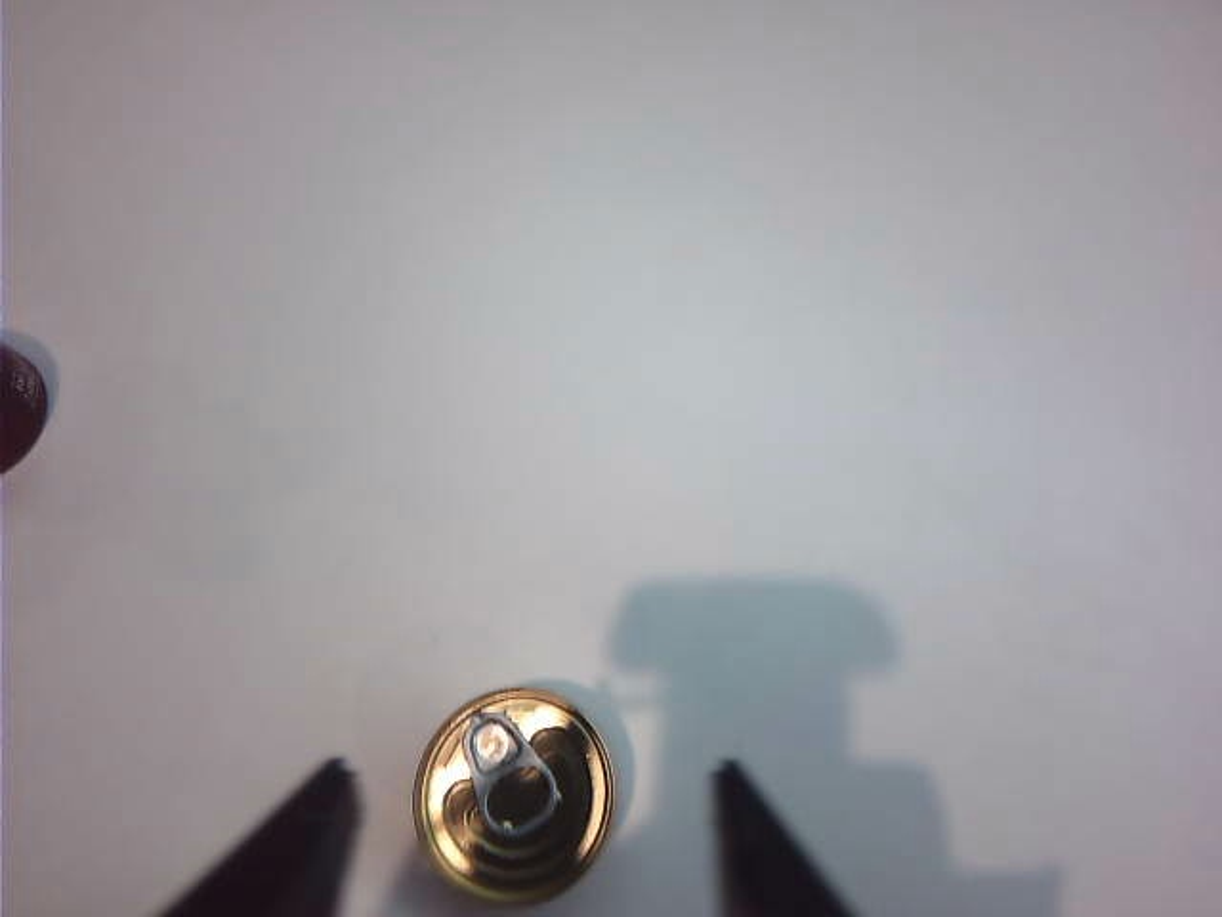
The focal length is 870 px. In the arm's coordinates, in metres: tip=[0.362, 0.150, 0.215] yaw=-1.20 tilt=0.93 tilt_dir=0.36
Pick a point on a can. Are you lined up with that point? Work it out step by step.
Can: pixel (516, 778)
Where the gripper would land if lowered vertically: (584, 796)
Offset right in the image ≈ -0.018 m
Offset up in the image ≈ 0.004 m
Image right, in the arm's axes = (cos(yaw), sin(yaw)) = (cos(-1.20), sin(-1.20)) = (0.362, -0.932)
Image up, in the arm's axes = (-sin(yaw), cos(yaw)) = (0.932, 0.362)
Move = offset right × image right + offset up × image up = -0.018 × (0.362, -0.932) + 0.004 × (0.932, 0.362) = (-0.003, 0.018) m
New position = tip + move = (0.362, 0.150) + (-0.003, 0.018) = (0.359, 0.168) m
Length of the move = √((-0.003)² + 0.018²) = 0.018 m
Lined up (within 0.02 m)? 0.018 < 0.02, so yes
